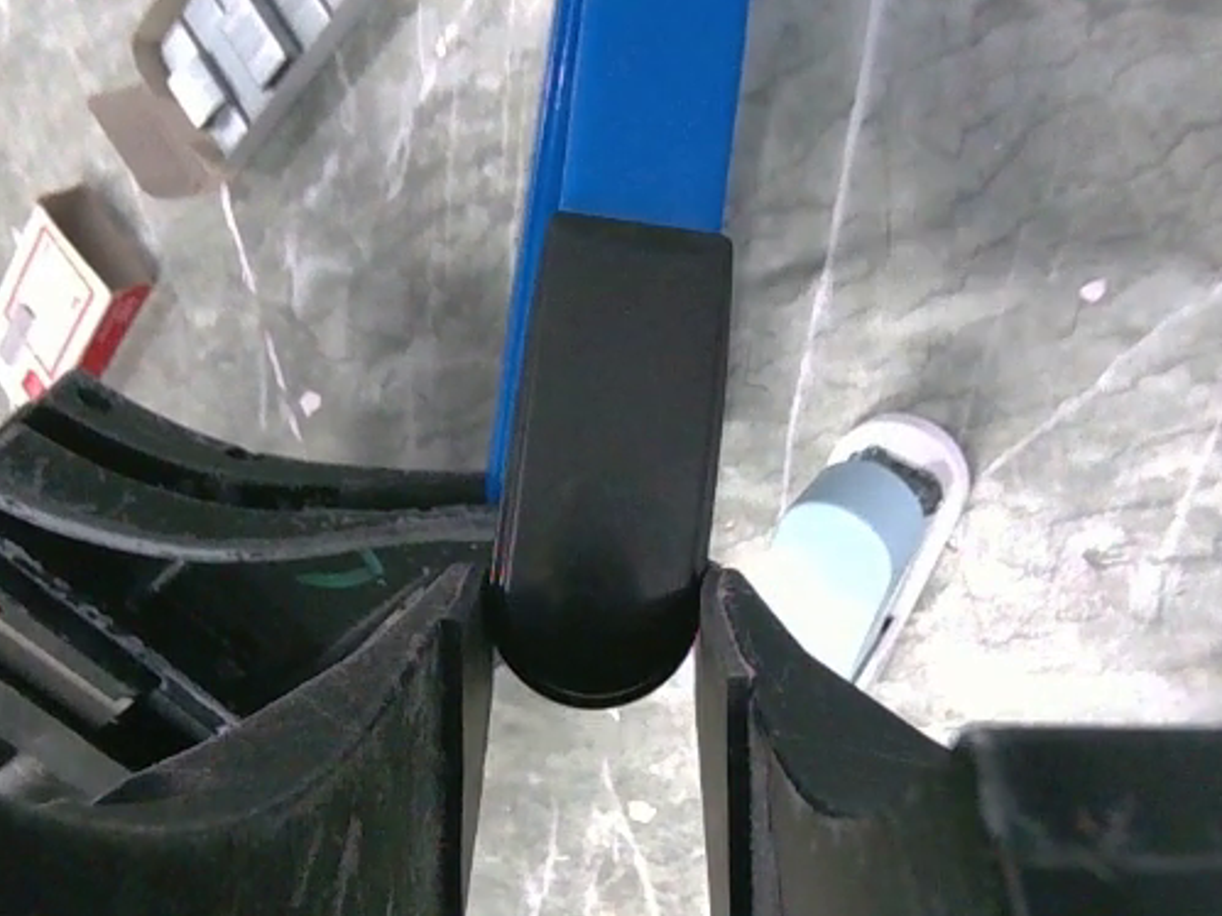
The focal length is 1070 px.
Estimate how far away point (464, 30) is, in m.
0.235
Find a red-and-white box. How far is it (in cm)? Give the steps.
Location: (77, 285)
Edge pixels: (8, 274), (127, 333)
Span in the image = √((127 - 8)² + (333 - 274)²) = 133 px
Actual span ≈ 4.0 cm
Depth = focal length × actual span / span in the image = 1070 × 4.0 / 133 = 32.2 cm
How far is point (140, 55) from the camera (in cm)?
27.0
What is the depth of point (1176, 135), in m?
0.174
